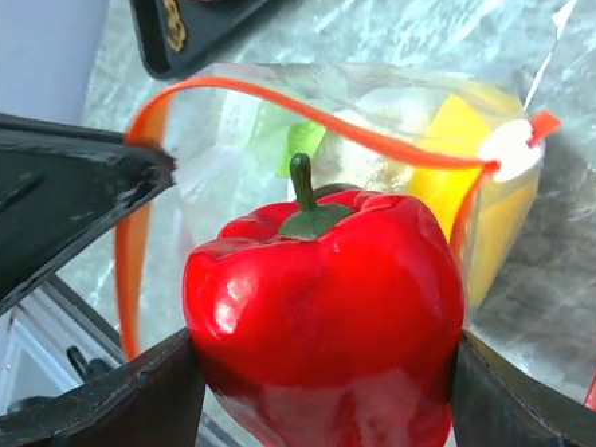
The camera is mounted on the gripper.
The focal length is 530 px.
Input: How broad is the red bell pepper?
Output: approx. 8.3 cm
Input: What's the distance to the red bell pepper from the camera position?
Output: approx. 12.1 cm
